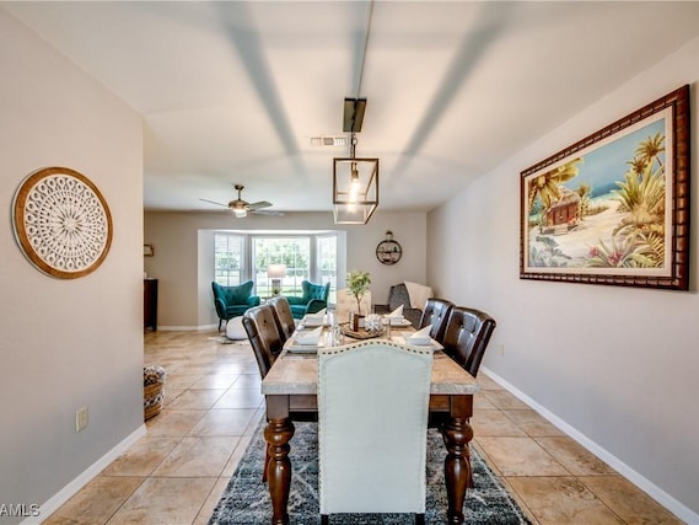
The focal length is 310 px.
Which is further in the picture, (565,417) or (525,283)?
(525,283)

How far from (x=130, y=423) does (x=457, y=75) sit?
3.17m

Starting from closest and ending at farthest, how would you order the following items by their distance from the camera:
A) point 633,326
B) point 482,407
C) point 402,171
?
1. point 633,326
2. point 482,407
3. point 402,171

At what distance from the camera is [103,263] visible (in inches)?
77.0

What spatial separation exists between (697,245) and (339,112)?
7.07ft

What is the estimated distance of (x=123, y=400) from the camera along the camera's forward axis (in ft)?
7.04

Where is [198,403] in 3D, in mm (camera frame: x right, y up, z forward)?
(-1417, -1325, 2917)

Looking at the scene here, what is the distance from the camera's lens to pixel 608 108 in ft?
6.73

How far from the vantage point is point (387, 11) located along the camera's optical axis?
55.2 inches

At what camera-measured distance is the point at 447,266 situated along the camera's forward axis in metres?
5.14

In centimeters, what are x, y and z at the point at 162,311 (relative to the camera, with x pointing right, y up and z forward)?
(-378, -100, 629)

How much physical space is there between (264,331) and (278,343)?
0.27 meters

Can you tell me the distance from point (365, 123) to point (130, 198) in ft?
5.90

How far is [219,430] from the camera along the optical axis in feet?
8.03

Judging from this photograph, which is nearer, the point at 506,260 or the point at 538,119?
the point at 538,119

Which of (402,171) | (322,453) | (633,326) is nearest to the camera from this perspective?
(322,453)

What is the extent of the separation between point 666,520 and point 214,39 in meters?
3.31

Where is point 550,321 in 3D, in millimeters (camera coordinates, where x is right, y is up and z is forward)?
(1666, -489, 2592)

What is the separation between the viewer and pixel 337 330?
89.2 inches

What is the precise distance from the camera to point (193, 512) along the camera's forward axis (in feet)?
5.32

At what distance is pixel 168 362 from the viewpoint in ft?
13.8

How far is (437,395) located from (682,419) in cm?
132
